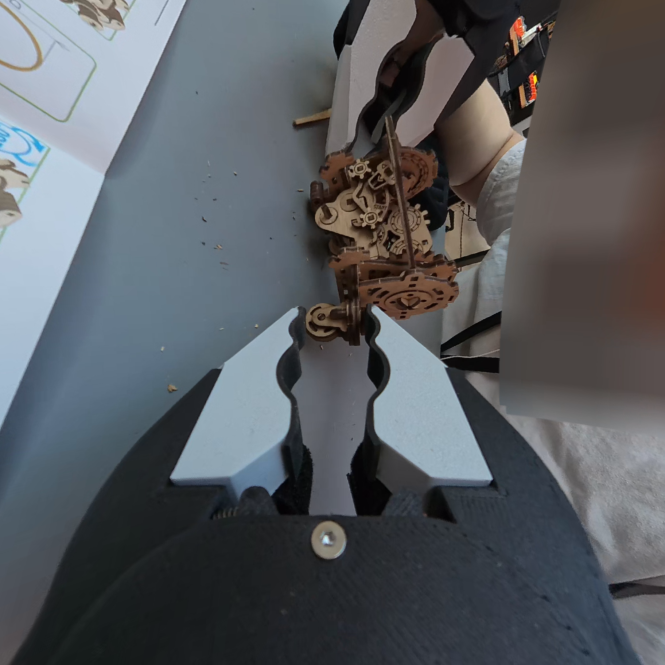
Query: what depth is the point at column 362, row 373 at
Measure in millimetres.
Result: The camera is 206 mm from the point at column 362, row 373.
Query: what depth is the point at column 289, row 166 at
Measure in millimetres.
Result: The camera is 177 mm from the point at column 289, row 166.
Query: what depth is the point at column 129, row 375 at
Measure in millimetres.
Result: The camera is 101 mm from the point at column 129, row 375.
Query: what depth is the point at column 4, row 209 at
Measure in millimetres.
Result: The camera is 74 mm from the point at column 4, row 209.
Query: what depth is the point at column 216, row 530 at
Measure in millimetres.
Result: The camera is 52 mm from the point at column 216, row 530.
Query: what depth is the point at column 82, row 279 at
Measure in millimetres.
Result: The camera is 95 mm from the point at column 82, row 279.
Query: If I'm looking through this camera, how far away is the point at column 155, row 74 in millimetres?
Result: That's 123 mm.
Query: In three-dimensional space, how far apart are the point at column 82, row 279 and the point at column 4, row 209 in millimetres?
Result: Approximately 25 mm.
